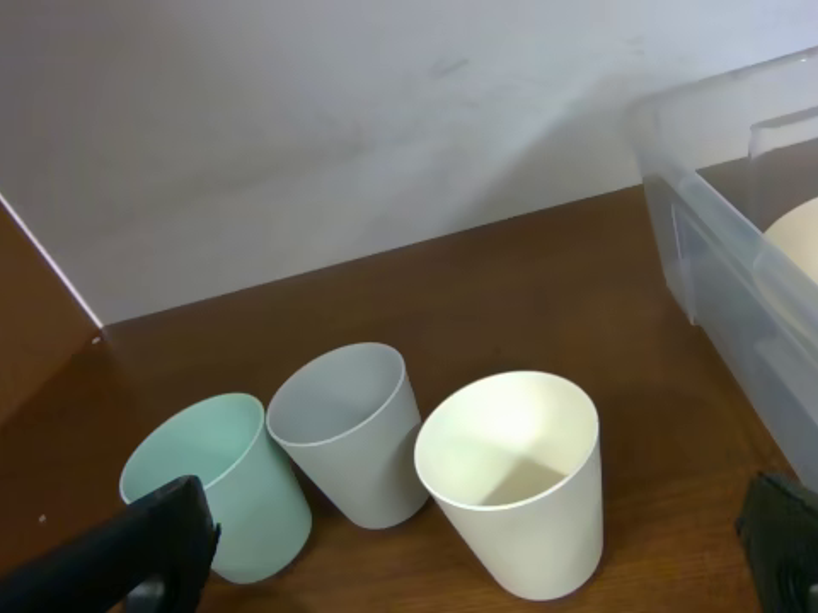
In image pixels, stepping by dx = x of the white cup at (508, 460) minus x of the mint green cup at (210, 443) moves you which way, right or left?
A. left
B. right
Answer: B.
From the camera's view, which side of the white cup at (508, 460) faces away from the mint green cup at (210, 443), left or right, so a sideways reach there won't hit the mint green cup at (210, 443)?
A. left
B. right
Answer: B.
